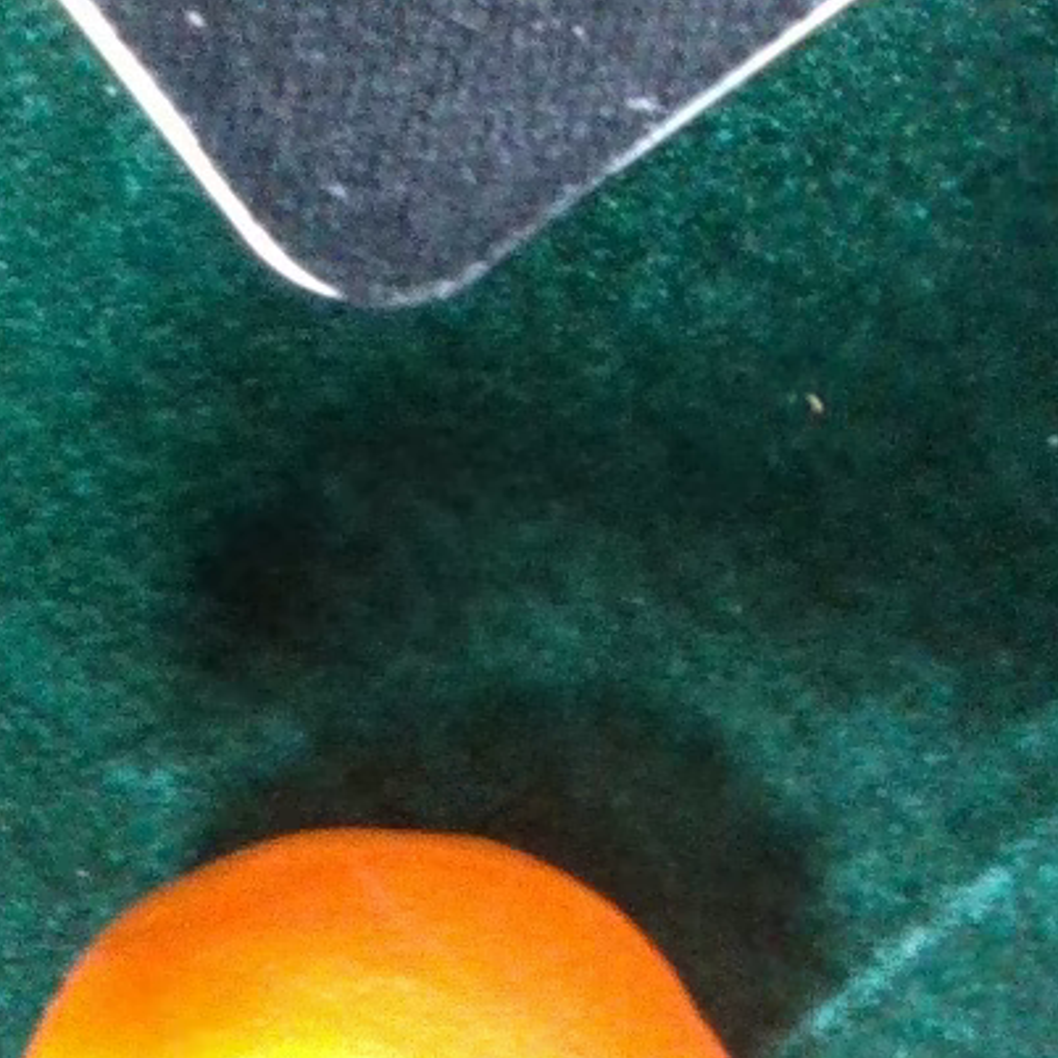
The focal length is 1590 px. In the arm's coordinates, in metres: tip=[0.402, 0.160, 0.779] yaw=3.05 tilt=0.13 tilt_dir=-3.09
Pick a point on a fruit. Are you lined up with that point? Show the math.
Fruit: pixel (372, 1017)
Spot straight below the gripper: (412, 669)
Gap right in the image ≈ -0.009 m
Gap up in the image ≈ -0.011 m
Image right, in the arm's axes = (cos(yaw), sin(yaw)) = (cos(3.05), sin(3.05)) = (-0.996, 0.091)
Image up, in the arm's axes = (-sin(yaw), cos(yaw)) = (-0.091, -0.996)
Move = gap right × image right + gap up × image up = -0.009 × (-0.996, 0.091) + (-0.011) × (-0.091, -0.996) = (0.010, 0.010) m
Target = tip + move = (0.402, 0.160) + (0.010, 0.010) = (0.412, 0.170) m
Distance to move = √(0.010² + 0.010²) = 0.014 m
Lined up (within 0.02 m)? 0.014 < 0.02, so yes
